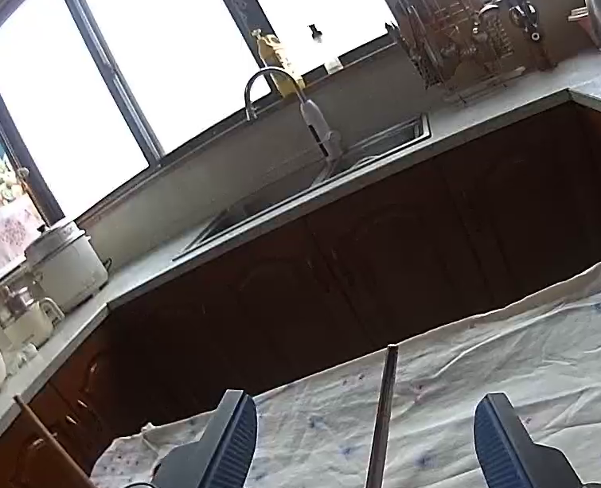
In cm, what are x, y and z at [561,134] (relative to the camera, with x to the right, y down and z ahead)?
(59.0, -26.2, 99.1)

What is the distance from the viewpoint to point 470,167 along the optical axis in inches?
42.26

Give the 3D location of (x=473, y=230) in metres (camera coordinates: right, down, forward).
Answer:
(0.414, -0.035, 1.131)

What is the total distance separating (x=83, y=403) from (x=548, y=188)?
1331 mm

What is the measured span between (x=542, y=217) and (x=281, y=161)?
0.98 metres

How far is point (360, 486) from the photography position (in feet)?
1.14

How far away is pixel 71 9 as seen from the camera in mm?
1840

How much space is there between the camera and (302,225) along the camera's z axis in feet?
3.96

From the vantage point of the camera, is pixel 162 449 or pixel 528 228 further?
pixel 528 228

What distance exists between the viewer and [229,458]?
0.09 meters

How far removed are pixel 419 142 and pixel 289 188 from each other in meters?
0.52

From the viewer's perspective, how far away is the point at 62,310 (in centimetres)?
164.8

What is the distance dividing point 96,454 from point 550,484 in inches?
53.34

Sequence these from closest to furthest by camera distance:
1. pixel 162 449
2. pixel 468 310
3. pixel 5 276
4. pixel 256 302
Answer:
pixel 162 449, pixel 468 310, pixel 256 302, pixel 5 276

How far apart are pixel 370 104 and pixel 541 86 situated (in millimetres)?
658

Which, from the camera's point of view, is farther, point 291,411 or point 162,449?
point 162,449

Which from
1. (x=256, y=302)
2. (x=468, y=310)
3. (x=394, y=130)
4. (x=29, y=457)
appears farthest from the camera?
(x=394, y=130)

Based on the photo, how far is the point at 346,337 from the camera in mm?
1310

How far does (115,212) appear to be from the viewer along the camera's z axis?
206.0 centimetres

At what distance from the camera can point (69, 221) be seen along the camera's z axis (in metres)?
1.74

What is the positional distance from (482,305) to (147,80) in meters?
1.59

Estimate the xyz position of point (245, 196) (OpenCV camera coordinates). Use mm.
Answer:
(-211, -182, 1863)

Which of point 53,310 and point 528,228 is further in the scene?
point 53,310
